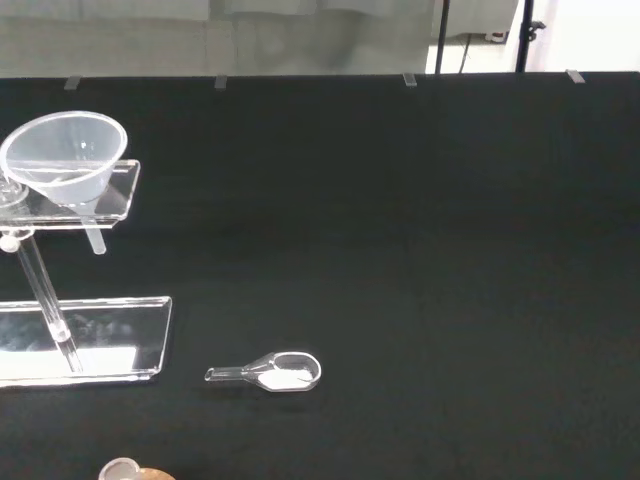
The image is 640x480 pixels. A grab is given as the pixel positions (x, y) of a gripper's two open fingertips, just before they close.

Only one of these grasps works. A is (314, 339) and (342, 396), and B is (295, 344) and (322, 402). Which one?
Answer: B

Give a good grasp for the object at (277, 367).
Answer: [[287, 395], [294, 342]]

